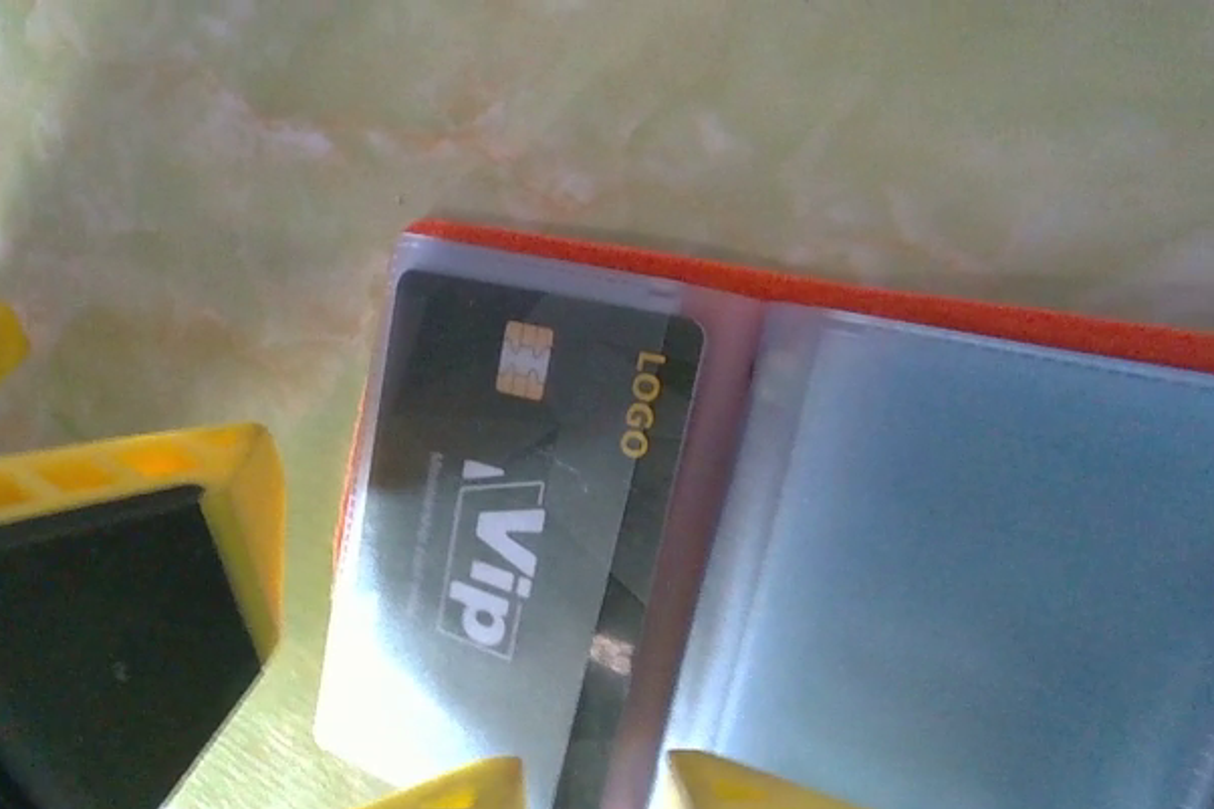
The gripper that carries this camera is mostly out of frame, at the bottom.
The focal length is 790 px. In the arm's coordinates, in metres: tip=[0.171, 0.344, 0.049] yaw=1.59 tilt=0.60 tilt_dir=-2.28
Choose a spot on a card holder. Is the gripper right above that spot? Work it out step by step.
Card holder: at (958, 586)
Going straight down, the gripper lands at: (674, 723)
Error right in the image ≈ 0.037 m
Error up in the image ≈ 0.022 m
Image right, in the arm's axes = (cos(yaw), sin(yaw)) = (cos(1.59), sin(1.59)) = (-0.019, 1.000)
Image up, in the arm's axes = (-sin(yaw), cos(yaw)) = (-1.000, -0.019)
Move = error right * image right + error up * image up = 0.037 * (-0.019, 1.000) + 0.022 * (-1.000, -0.019) = (-0.023, 0.037) m
Target = tip + move = (0.171, 0.344) + (-0.023, 0.037) = (0.148, 0.381) m
Length of the move = sqrt((-0.023)^2 + 0.037^2) = 0.044 m
Lined up (within 0.02 m)? 0.044 >= 0.02, so no
